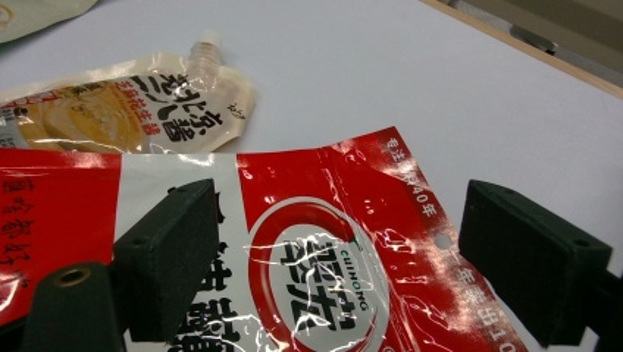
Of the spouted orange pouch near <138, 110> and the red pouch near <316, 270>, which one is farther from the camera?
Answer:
The spouted orange pouch
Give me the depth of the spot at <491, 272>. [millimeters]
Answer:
87 mm
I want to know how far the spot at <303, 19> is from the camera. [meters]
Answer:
0.307 m
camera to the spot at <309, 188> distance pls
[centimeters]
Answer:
17.9 cm
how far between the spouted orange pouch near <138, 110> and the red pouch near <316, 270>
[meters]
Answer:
0.129 m
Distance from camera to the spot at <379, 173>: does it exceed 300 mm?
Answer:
Nope
